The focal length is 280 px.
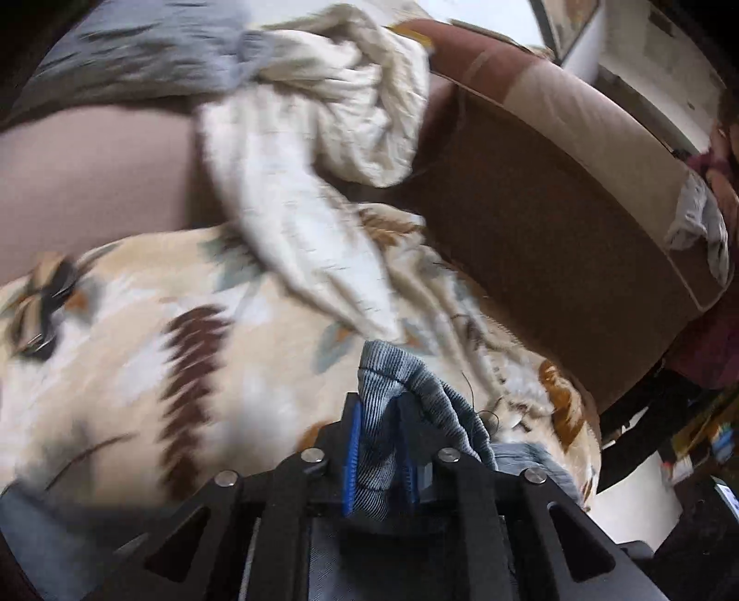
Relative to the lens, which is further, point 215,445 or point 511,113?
point 511,113

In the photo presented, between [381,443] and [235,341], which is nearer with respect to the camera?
[381,443]

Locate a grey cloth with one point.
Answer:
(139, 56)

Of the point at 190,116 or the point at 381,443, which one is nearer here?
the point at 381,443

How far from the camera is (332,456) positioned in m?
0.080

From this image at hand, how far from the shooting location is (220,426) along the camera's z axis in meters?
0.178

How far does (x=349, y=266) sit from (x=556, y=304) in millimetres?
419

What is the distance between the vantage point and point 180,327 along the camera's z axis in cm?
20.9

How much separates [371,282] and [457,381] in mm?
159

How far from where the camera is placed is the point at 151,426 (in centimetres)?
15.0

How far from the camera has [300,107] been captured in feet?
1.014

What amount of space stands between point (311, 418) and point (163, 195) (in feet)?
1.050

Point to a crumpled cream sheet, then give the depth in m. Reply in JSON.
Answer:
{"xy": [324, 153], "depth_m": 0.382}

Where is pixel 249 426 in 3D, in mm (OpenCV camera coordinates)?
(-95, 77, 192)

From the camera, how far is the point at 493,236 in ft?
1.684

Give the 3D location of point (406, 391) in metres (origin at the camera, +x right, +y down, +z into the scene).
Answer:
(0.015, 0.029, 0.124)

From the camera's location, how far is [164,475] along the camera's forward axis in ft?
0.441

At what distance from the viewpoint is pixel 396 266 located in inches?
15.17

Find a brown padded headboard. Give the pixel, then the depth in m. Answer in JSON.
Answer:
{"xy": [554, 208], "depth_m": 0.418}

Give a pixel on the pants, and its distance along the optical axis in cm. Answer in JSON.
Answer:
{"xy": [416, 384], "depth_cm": 12.4}

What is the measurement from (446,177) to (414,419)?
1.882ft
